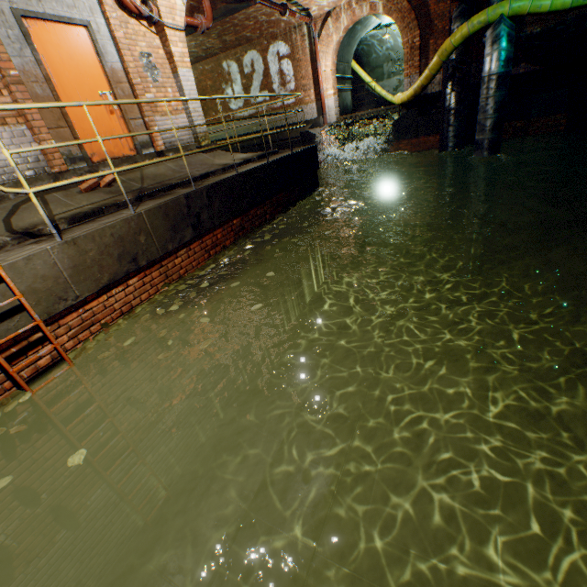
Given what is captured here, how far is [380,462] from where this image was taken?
569 centimetres

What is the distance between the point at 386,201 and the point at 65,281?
12.8 m

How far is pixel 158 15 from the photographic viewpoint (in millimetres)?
6277

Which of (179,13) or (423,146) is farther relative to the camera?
(423,146)

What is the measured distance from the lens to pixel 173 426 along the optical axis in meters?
4.98

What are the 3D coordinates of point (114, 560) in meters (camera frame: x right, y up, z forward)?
(-2.57, -3.84, 4.21)

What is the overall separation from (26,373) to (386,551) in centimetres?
546

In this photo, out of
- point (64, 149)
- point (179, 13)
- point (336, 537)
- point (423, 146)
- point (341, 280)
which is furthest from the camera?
point (423, 146)

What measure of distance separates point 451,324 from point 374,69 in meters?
20.7

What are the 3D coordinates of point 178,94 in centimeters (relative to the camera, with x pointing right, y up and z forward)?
(-280, 486, 715)

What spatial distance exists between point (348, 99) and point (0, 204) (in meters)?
18.9

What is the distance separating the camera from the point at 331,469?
18.3 ft

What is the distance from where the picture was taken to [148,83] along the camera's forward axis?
21.2 ft

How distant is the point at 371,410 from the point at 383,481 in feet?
4.80

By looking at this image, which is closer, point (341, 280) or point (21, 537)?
point (21, 537)

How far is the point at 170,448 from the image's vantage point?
494cm

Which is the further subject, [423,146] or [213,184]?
[423,146]

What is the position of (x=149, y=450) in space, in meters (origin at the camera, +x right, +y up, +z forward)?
(-2.25, -2.46, 4.60)

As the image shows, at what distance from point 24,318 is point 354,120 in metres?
15.5

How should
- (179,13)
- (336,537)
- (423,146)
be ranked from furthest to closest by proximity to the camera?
(423,146)
(179,13)
(336,537)

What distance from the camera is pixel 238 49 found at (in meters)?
14.8

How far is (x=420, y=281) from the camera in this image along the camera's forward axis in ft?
36.0

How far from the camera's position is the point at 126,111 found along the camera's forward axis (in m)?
5.96
